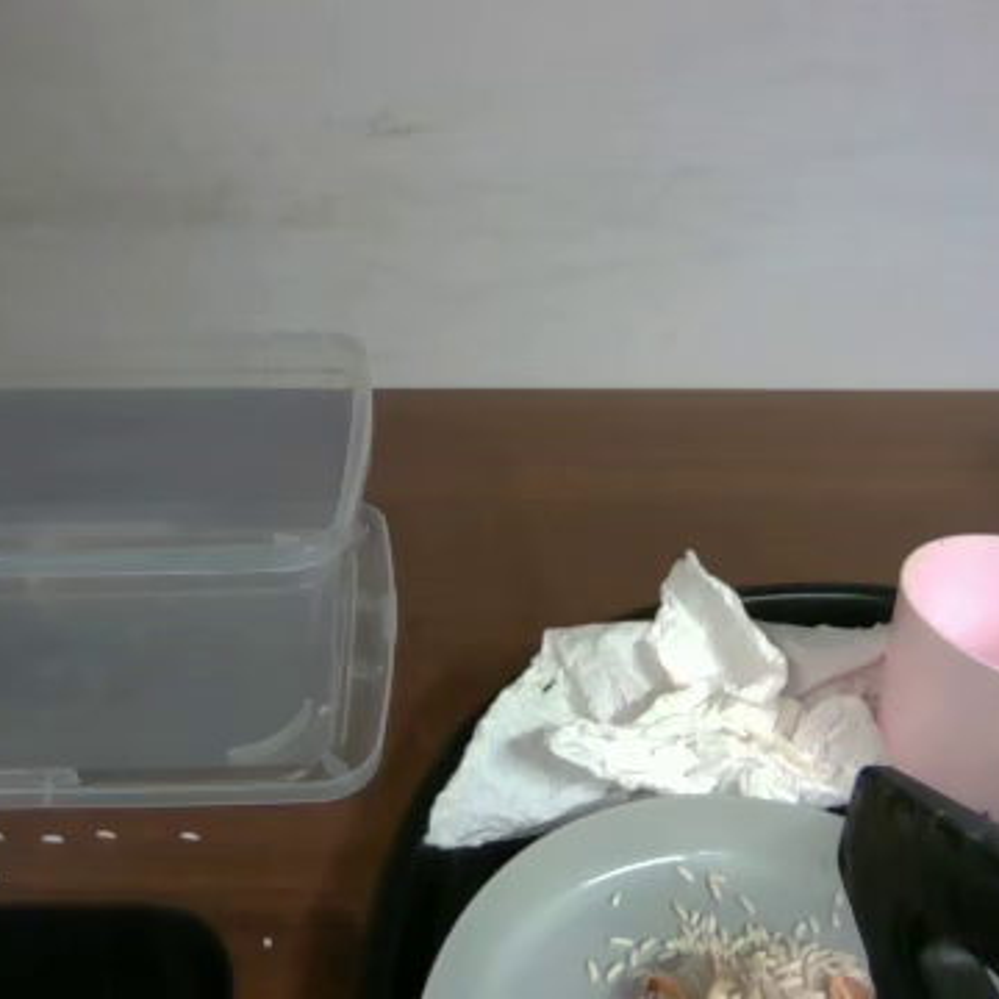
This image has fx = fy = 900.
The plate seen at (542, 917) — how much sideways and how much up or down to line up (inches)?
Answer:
It needs 1 inch to the right and 6 inches down.
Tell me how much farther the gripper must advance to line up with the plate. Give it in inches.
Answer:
Around 4 inches forward.
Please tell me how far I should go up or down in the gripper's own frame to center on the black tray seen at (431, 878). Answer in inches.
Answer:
For the arm to point straight at the black tray seen at (431, 878), its up/down shift in the gripper frame is 6 inches down.
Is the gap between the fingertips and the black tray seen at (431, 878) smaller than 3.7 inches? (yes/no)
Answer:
no
